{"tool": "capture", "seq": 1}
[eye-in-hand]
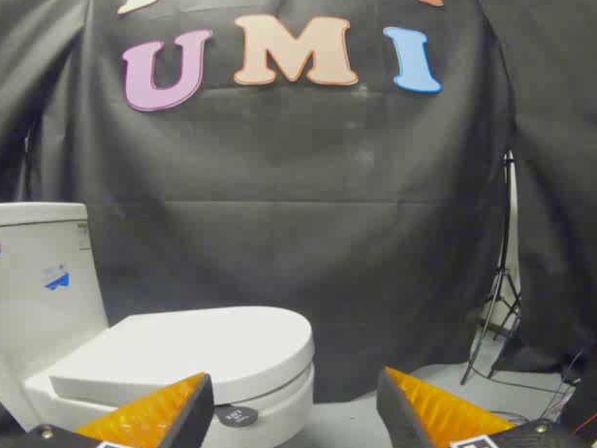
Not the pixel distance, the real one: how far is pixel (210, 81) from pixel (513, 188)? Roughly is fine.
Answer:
about 111 cm
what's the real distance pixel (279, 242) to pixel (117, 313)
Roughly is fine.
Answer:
about 57 cm
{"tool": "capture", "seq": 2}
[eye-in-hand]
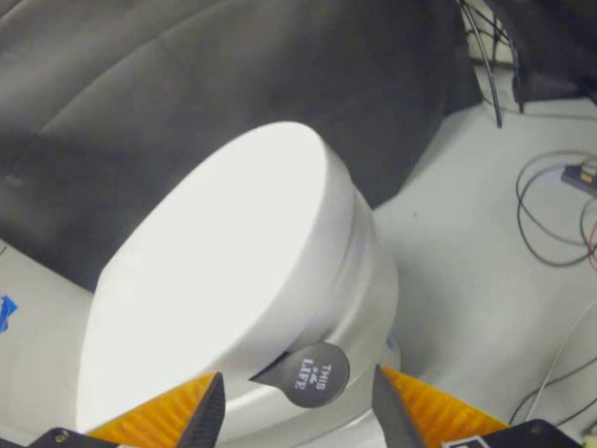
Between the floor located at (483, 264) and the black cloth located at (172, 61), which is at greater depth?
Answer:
the floor
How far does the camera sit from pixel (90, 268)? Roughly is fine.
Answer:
about 70 cm
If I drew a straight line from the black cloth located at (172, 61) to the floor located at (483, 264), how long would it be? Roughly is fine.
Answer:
about 81 cm
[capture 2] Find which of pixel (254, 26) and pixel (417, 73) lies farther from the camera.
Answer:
pixel (417, 73)
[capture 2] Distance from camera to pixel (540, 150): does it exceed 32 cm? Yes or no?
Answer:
yes
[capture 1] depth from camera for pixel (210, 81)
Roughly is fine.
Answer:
about 84 cm
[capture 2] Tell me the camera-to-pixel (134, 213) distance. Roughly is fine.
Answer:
about 67 cm
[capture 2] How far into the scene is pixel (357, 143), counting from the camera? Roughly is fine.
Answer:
about 75 cm
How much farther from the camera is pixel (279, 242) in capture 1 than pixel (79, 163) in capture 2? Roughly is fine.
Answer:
30 cm
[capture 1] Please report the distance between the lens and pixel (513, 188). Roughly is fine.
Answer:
about 99 cm
